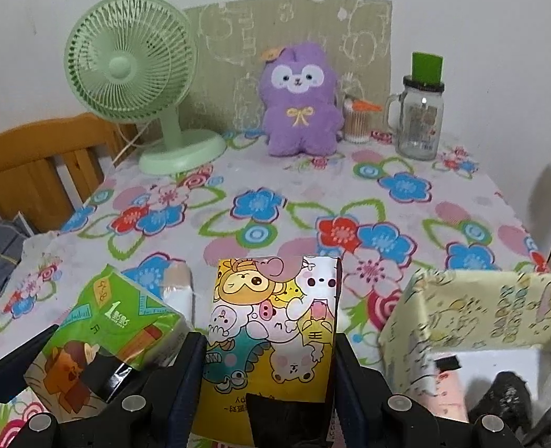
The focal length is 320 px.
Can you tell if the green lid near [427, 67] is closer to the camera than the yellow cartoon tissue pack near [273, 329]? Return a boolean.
false
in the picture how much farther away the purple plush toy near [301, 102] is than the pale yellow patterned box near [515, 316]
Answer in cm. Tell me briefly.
Close to 32.3 cm.
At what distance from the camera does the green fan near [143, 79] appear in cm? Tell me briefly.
40.2 cm, roughly.
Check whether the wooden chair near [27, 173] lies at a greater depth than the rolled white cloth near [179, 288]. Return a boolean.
true
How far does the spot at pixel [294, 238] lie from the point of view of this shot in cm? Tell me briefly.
Looks like 37.4 cm.
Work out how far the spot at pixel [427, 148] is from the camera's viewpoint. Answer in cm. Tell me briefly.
About 49.9 cm.
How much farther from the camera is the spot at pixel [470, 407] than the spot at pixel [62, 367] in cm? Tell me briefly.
Something like 8.4 cm.
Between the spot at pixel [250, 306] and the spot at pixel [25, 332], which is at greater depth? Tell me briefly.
The spot at pixel [25, 332] lies farther out.
